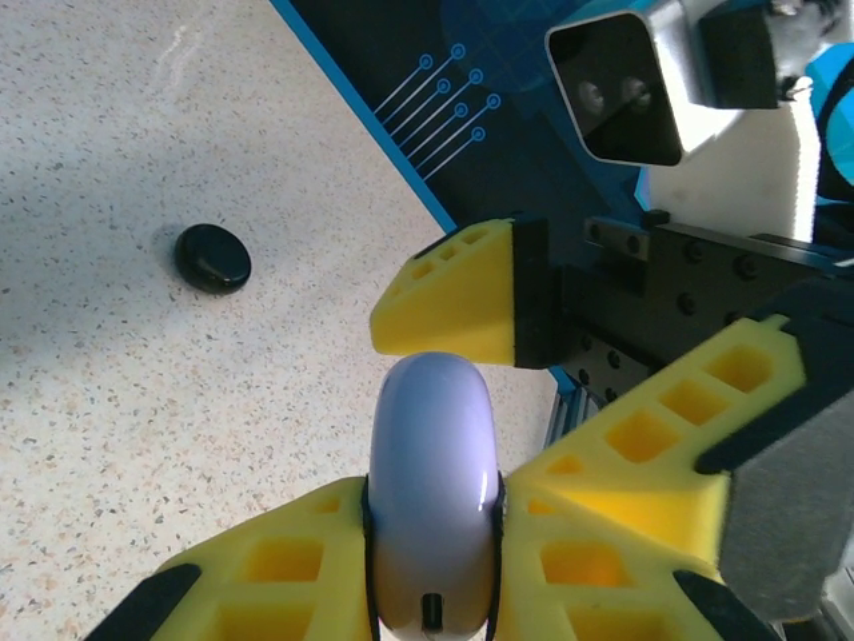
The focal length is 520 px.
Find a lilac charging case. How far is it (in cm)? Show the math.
Pixel: (431, 454)
Opposite edges: (366, 494), (502, 500)
Apparent span = √((502 − 366)² + (500 − 494)²) = 136 px
Physical span ≈ 2.0 cm
Depth = focal length × physical span ÷ apparent span = 520 × 2.0 ÷ 136 = 7.6 cm
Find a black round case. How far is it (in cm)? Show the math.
Pixel: (214, 258)
Opposite edges: (178, 237), (245, 282)
Apparent span = √((245 − 178)² + (282 − 237)²) = 81 px
Physical span ≈ 4.8 cm
Depth = focal length × physical span ÷ apparent span = 520 × 4.8 ÷ 81 = 30.8 cm
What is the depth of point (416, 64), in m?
0.654
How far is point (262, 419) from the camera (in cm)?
31.4
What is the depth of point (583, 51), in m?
0.134
